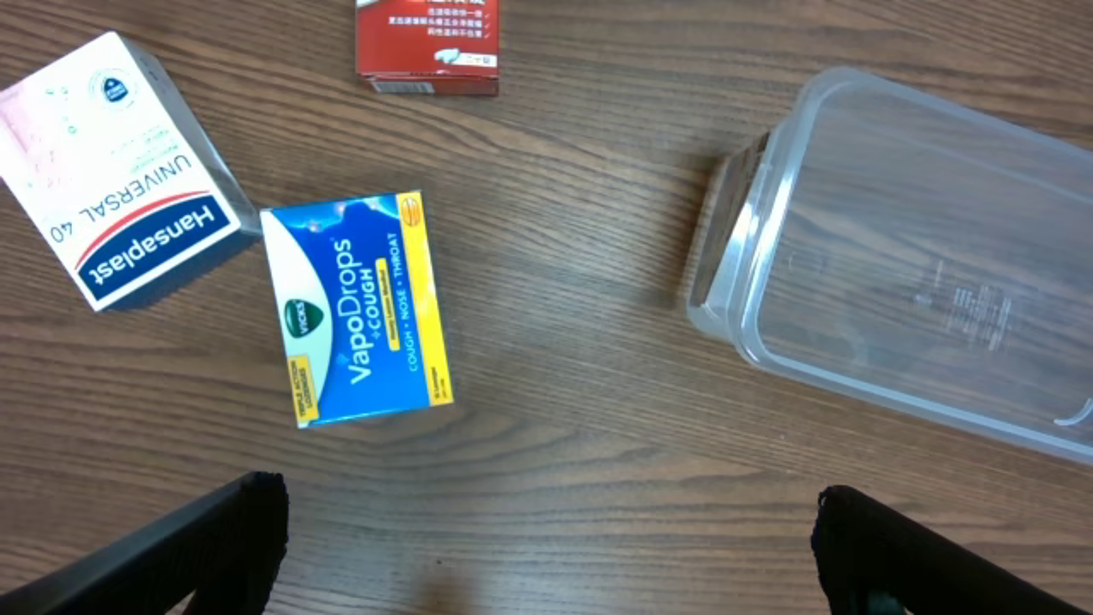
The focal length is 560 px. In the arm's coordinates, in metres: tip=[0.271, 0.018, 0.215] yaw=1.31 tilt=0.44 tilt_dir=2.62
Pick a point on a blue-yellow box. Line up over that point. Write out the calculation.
Blue-yellow box: at (347, 246)
Spot straight below the gripper: (498, 354)
Offset right in the picture ≈ -0.078 m
Offset up in the picture ≈ 0.058 m
Picture right, in the arm's axes = (cos(yaw), sin(yaw)) = (cos(1.31), sin(1.31)) = (0.258, 0.966)
Picture up, in the arm's axes = (-sin(yaw), cos(yaw)) = (-0.966, 0.258)
Move = offset right × picture right + offset up × picture up = -0.078 × (0.258, 0.966) + 0.058 × (-0.966, 0.258) = (-0.076, -0.060) m
Target = tip + move = (0.271, 0.018) + (-0.076, -0.060) = (0.195, -0.042) m
Distance to move = √((-0.076)² + (-0.060)²) = 0.097 m
Lined up already (within 0.02 m)? 0.097 ≥ 0.02, so no
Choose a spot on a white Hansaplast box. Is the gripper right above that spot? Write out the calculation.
White Hansaplast box: at (115, 173)
Spot straight below the gripper: (498, 354)
Offset right in the picture ≈ -0.182 m
Offset up in the picture ≈ 0.089 m
Picture right, in the arm's axes = (cos(yaw), sin(yaw)) = (cos(1.31), sin(1.31)) = (0.258, 0.966)
Picture up, in the arm's axes = (-sin(yaw), cos(yaw)) = (-0.966, 0.258)
Move = offset right × picture right + offset up × picture up = -0.182 × (0.258, 0.966) + 0.089 × (-0.966, 0.258) = (-0.133, -0.153) m
Target = tip + move = (0.271, 0.018) + (-0.133, -0.153) = (0.138, -0.135) m
Distance to move = √((-0.133)² + (-0.153)²) = 0.203 m
Lined up (within 0.02 m)? 0.203 ≥ 0.02, so no
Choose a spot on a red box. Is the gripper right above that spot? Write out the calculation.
Red box: at (427, 40)
Spot straight below the gripper: (498, 354)
Offset right in the picture ≈ -0.039 m
Offset up in the picture ≈ 0.161 m
Picture right, in the arm's axes = (cos(yaw), sin(yaw)) = (cos(1.31), sin(1.31)) = (0.258, 0.966)
Picture up, in the arm's axes = (-sin(yaw), cos(yaw)) = (-0.966, 0.258)
Move = offset right × picture right + offset up × picture up = -0.039 × (0.258, 0.966) + 0.161 × (-0.966, 0.258) = (-0.166, 0.004) m
Target = tip + move = (0.271, 0.018) + (-0.166, 0.004) = (0.105, 0.022) m
Distance to move = √((-0.166)² + 0.004²) = 0.166 m
Lined up (within 0.02 m)? 0.166 ≥ 0.02, so no
